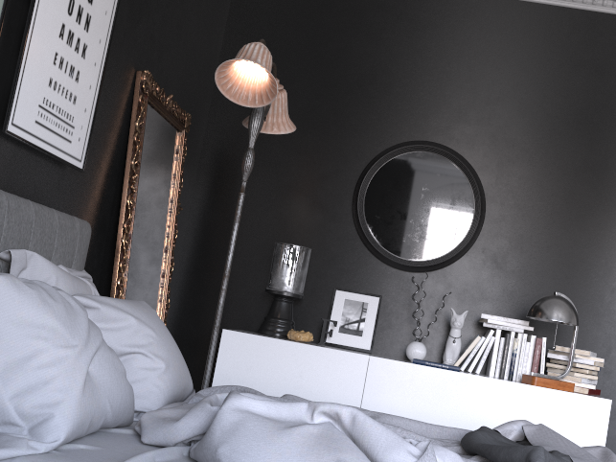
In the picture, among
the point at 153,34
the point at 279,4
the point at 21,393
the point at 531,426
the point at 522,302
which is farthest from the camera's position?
the point at 279,4

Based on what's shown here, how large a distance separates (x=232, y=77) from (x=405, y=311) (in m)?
2.29

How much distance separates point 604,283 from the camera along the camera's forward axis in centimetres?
570

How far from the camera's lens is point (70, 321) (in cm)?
248

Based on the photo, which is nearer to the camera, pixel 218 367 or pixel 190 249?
pixel 218 367

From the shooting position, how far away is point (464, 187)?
230 inches

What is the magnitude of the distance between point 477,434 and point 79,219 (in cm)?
197

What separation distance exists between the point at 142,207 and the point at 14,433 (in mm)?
2627

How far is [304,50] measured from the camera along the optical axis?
6.13m

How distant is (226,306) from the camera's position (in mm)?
5966

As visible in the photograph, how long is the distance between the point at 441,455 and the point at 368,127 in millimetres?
3912

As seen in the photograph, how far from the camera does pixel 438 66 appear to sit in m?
6.01

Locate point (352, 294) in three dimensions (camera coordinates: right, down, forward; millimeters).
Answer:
(305, 440, 5851)

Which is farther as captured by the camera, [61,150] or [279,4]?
[279,4]

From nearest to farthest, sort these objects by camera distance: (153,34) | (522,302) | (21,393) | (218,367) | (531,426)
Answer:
(21,393) < (531,426) < (153,34) < (218,367) < (522,302)

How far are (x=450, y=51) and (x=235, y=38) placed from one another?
1.55m

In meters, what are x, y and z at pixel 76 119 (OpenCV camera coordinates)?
(-1.02, -0.49, 3.82)

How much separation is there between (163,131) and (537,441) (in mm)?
2866

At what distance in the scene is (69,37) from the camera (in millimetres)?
3618

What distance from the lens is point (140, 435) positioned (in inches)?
106

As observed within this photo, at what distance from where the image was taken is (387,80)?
6.04 metres

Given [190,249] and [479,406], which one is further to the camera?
[190,249]

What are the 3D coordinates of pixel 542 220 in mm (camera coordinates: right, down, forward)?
(1621, -70, 5800)
